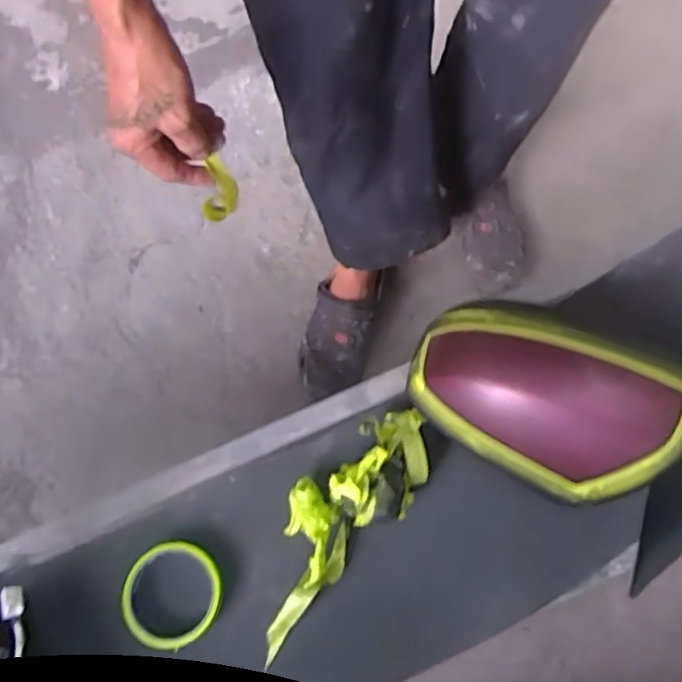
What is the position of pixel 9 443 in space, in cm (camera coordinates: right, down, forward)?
(-51.8, 15.9, 99.5)

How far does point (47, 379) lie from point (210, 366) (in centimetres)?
26.7

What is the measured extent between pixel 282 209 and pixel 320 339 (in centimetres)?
26.9

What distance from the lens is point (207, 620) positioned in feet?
1.903

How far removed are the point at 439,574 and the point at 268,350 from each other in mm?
484

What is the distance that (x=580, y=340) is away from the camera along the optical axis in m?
0.554

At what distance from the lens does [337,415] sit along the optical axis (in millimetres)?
650

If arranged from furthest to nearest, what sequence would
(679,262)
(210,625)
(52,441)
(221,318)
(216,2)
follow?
(216,2) → (221,318) → (52,441) → (679,262) → (210,625)

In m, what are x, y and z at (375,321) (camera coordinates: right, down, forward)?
(0.053, -0.030, 0.979)

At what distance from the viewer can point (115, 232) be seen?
1116mm

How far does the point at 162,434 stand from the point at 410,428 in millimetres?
513

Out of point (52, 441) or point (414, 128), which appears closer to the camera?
point (414, 128)

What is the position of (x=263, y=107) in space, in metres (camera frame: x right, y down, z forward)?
(-0.147, -0.445, 1.215)

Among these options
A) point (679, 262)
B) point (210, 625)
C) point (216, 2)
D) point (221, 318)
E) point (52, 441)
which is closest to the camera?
point (210, 625)

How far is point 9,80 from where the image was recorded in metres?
1.259

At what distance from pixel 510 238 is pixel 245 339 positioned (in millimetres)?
454

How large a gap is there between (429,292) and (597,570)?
1.636 ft

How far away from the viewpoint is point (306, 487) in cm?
59.8

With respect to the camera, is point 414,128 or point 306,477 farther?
point 414,128

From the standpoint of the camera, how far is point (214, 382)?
1.011m

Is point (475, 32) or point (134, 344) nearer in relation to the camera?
point (475, 32)

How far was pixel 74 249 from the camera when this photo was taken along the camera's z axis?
111.6cm

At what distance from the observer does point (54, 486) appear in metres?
0.969
